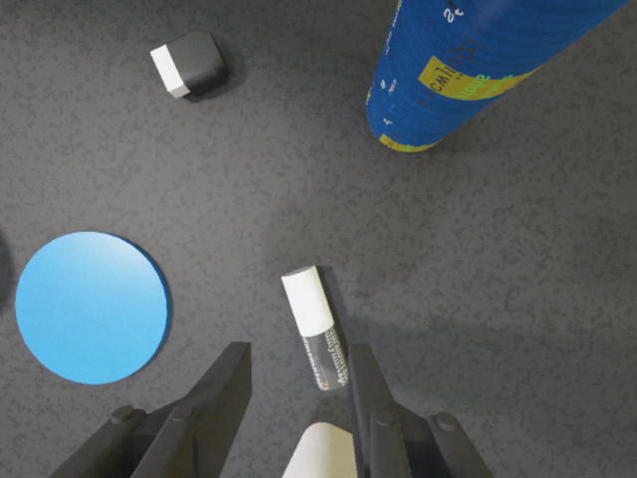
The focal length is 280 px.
The Euclidean distance from the gripper fingertips to the plug at (x=191, y=64) is 16.7 cm.
The distance separating the coaster at (x=93, y=307) from the fingertips is 15.1 cm.
To aim the arm at the can at (x=465, y=60), jog it 5.0 cm right and 10.7 cm up.
To center point (x=578, y=375) on the tool axis, the gripper moves 17.1 cm right and 3.9 cm down.
The arm's lateral step to align the jaws with the battery at (x=317, y=328) is 0.6 cm right.
In the gripper's forward direction, the gap from the tips to point (x=56, y=59) measures 7.3 cm.
Aligning the TCP with point (x=56, y=59) requires a shift to the left.
To point right at point (x=469, y=302), I need to shift 10.2 cm right and 0.8 cm up.
